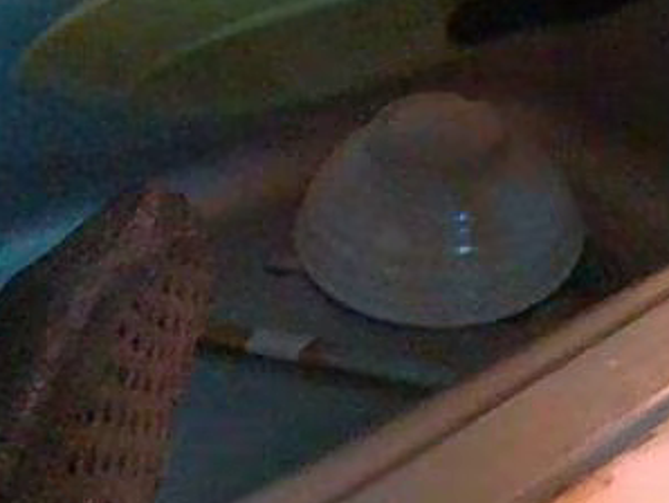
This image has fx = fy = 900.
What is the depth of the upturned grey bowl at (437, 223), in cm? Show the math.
Actual size ≈ 13.1 cm
Opposite edges: (343, 144), (534, 304)
Size in pixels = √((534 − 343)² + (304 − 144)²) = 249 px
Depth = focal length × actual size ÷ size in pixels = 900 × 13.1 ÷ 249 = 47.3 cm
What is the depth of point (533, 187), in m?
0.472
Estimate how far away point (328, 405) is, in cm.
40.6
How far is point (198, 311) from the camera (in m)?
0.094
